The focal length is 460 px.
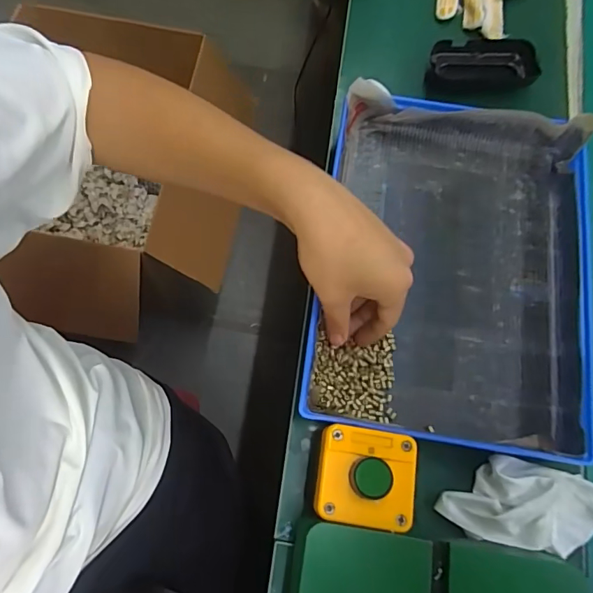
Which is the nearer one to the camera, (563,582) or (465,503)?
(563,582)

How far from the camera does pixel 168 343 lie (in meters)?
1.209

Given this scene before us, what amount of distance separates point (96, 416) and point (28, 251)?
19.87 inches

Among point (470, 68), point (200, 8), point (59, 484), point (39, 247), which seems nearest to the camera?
point (59, 484)

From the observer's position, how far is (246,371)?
3.929ft

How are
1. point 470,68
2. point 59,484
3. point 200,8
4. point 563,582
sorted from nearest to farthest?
1. point 563,582
2. point 59,484
3. point 470,68
4. point 200,8

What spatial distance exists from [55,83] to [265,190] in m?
0.165

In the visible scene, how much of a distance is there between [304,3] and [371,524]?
66.71 inches

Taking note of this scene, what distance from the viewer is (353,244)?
0.337 meters

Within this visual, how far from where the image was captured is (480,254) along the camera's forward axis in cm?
45.8

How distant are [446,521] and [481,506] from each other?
0.030 m

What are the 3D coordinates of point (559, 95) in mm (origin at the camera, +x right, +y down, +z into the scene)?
(345, -264, 655)

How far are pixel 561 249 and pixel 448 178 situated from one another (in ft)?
0.413

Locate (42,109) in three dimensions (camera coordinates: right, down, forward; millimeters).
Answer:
(-168, -123, 302)

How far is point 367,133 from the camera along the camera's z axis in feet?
1.631

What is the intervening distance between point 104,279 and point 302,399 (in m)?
0.622

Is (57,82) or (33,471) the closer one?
(57,82)

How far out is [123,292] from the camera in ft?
2.853

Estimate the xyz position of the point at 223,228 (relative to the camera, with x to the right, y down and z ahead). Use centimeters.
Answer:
(-15.1, -13.8, 95.2)

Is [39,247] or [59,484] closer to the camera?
[59,484]

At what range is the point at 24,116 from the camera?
0.287m

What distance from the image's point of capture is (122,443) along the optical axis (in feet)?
1.555

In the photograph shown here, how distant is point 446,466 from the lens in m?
0.393
